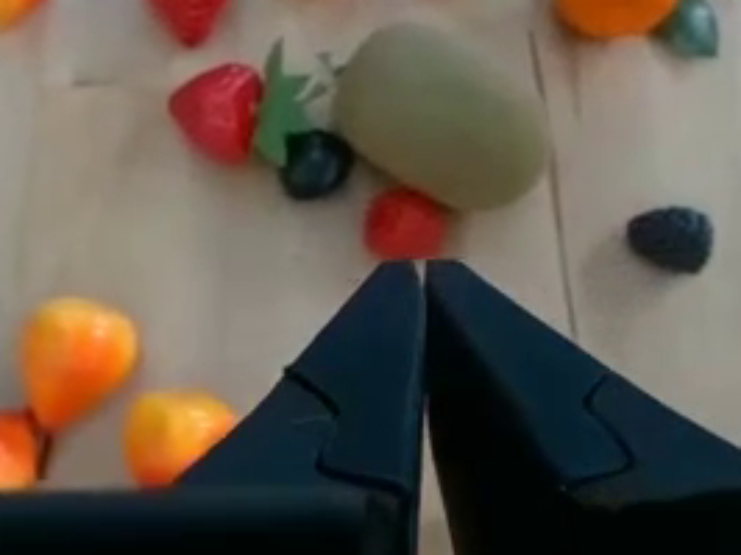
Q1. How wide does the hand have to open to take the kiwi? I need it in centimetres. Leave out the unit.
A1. 4.6

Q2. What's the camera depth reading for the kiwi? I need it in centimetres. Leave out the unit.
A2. 27.8

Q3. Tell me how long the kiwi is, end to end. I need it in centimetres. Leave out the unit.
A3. 6.9

